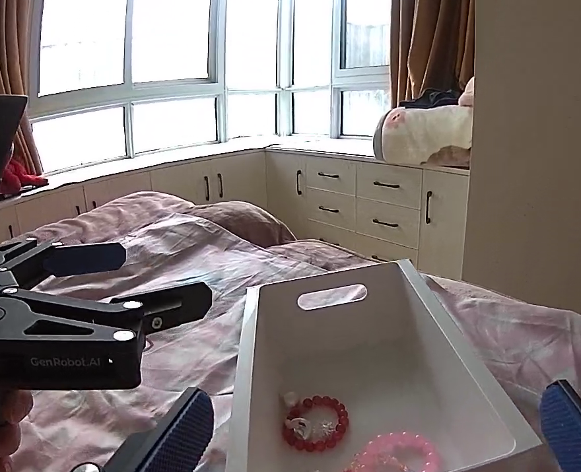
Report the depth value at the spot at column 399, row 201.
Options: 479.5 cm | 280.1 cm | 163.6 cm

163.6 cm

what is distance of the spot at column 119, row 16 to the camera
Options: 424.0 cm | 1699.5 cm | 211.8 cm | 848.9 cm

211.8 cm

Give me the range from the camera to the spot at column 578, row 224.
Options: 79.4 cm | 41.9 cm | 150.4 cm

79.4 cm

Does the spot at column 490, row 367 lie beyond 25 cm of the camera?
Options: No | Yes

Yes

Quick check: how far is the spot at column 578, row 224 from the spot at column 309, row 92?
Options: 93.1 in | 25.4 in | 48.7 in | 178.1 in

93.1 in

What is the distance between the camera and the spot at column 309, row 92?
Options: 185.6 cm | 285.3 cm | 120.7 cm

285.3 cm

